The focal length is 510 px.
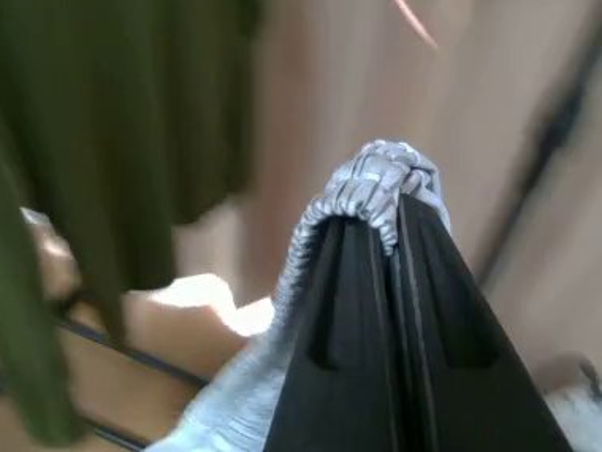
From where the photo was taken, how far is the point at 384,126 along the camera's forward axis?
70.2 cm

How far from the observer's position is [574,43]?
552 millimetres

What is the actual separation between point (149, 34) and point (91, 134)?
10.3cm

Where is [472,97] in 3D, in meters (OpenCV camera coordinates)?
(0.218, -0.162, 0.634)

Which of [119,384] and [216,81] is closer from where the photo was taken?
[216,81]

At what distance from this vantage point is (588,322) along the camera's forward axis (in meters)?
0.801

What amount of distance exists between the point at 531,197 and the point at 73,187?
0.559 metres

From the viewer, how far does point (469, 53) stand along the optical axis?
601 mm

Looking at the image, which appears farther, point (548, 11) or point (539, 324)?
point (539, 324)

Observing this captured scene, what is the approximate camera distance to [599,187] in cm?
65.1

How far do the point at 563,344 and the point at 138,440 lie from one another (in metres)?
0.742

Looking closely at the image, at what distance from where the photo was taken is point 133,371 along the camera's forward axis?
0.973 meters

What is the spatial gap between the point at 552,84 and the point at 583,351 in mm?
494

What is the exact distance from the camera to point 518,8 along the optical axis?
550mm

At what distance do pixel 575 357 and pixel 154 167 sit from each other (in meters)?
0.757

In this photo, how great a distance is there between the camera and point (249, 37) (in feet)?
1.924

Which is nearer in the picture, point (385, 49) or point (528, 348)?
point (385, 49)

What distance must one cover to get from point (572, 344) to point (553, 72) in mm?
493

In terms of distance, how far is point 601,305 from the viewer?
0.772 meters

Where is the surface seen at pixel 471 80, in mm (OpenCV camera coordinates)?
(211, -180, 620)

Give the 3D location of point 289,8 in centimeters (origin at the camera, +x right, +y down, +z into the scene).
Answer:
(-1.3, -26.8, 64.2)
